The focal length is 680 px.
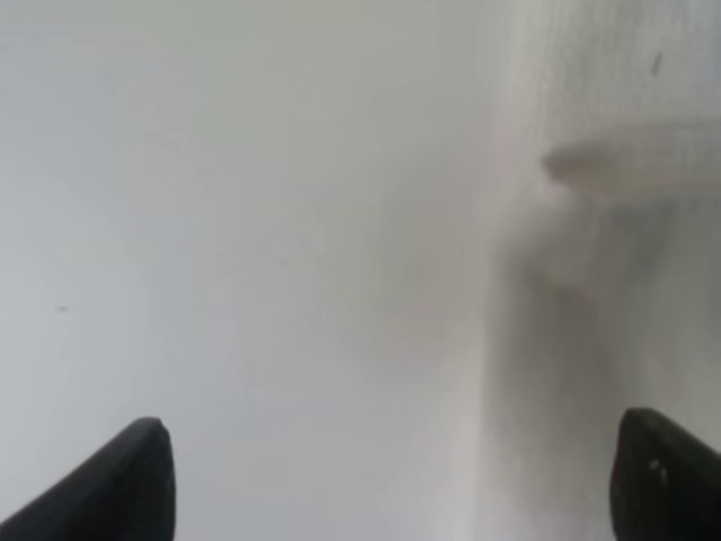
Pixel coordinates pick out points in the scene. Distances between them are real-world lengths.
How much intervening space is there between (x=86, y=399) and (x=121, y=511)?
10.1cm

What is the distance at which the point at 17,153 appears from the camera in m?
0.18

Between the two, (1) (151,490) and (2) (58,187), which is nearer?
(1) (151,490)

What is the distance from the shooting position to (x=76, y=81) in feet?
0.59

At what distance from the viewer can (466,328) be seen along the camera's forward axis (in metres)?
0.19

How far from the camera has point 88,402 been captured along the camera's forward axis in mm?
191

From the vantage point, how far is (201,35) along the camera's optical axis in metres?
0.18

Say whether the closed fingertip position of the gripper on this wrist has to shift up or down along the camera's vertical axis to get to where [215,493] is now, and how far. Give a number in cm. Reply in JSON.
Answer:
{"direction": "down", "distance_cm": 3.1}

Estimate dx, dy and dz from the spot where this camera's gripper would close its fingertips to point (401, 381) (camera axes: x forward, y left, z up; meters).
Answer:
(0.067, -0.006, 0.000)

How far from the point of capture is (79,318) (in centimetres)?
18.8

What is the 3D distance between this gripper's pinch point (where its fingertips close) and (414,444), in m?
0.07

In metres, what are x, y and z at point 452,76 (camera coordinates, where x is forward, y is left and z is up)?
(0.176, -0.022, 0.051)

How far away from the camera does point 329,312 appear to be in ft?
0.62

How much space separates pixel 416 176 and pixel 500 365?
5.7cm

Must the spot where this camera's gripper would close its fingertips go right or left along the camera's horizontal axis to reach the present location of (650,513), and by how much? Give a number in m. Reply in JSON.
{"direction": "right", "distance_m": 0.041}

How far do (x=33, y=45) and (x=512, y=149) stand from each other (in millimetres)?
128

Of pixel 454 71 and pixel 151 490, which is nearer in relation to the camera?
pixel 151 490

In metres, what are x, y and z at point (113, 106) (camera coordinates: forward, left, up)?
(0.181, 0.067, 0.044)

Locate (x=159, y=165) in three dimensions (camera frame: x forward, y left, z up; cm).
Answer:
(18.4, 5.6, 2.9)

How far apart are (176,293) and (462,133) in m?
0.09

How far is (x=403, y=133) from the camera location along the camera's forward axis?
0.597 feet

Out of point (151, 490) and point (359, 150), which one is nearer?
point (151, 490)

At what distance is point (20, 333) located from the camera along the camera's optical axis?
7.42 inches

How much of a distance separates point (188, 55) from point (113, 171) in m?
0.04

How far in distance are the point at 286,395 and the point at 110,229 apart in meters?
0.07
